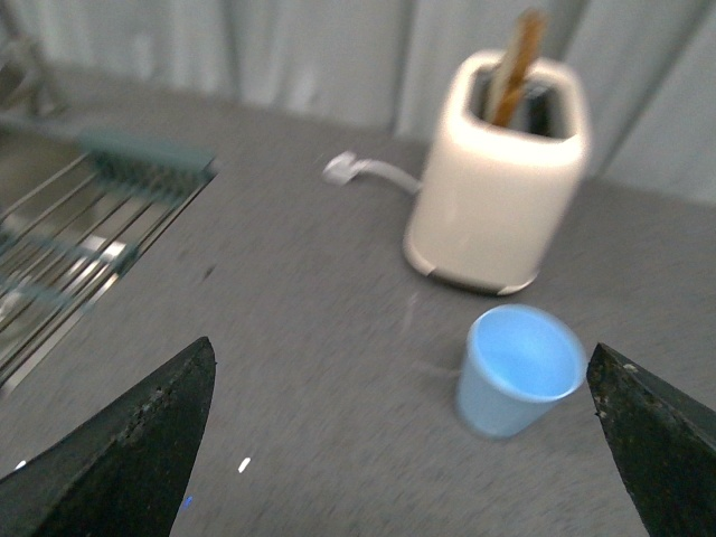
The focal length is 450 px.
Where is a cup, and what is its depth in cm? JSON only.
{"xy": [526, 360], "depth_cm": 36.3}
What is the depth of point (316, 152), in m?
0.63
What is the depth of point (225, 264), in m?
0.46
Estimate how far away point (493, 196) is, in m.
0.37
